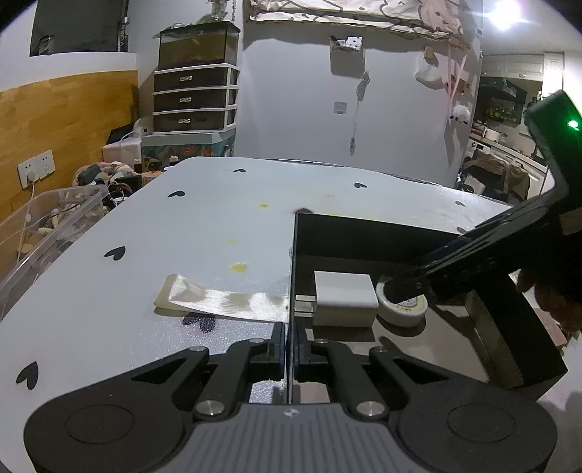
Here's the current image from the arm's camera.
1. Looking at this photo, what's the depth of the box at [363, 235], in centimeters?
25.1
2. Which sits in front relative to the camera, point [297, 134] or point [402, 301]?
point [402, 301]
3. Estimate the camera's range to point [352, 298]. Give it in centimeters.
21.2
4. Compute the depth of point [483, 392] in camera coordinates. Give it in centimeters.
5.2
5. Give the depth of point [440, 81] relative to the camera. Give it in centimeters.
90.3
